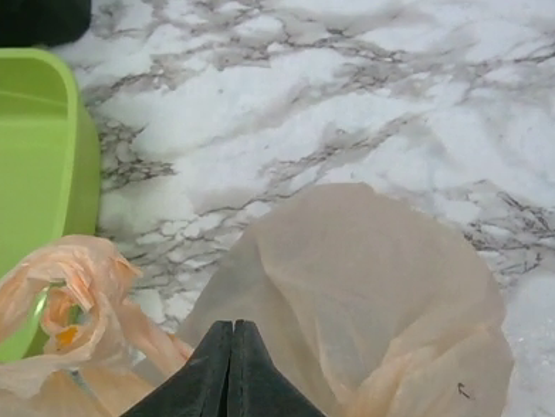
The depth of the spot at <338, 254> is 278 millimeters.
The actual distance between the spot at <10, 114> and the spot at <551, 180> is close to 468 millimeters.
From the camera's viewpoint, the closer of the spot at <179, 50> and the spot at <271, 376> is the spot at <271, 376>.
